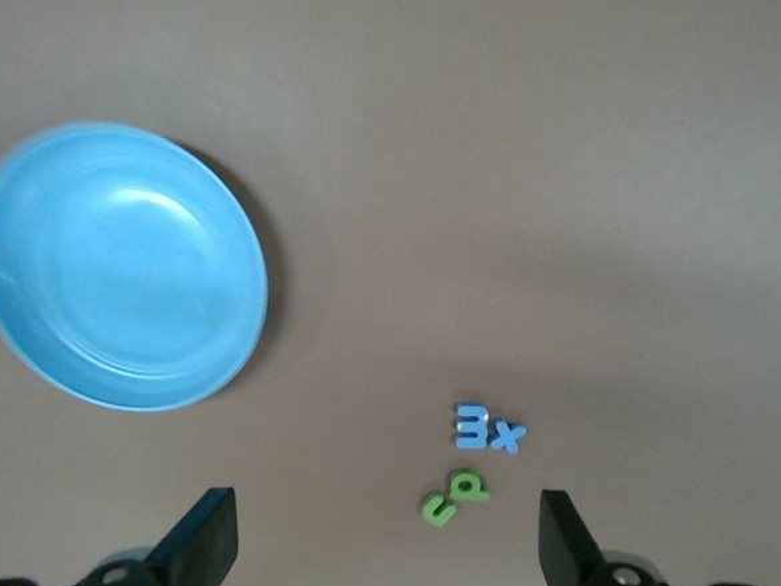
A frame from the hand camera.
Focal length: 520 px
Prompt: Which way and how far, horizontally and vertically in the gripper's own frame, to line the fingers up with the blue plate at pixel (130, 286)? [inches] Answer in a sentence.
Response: Shift 7.9 inches to the left and 2.8 inches up.

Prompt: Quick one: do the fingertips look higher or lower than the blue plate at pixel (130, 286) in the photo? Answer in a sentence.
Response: The fingertips are lower in the photo.

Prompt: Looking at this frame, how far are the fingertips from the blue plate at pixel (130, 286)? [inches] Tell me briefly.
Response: Around 12.0 inches, I'd say.

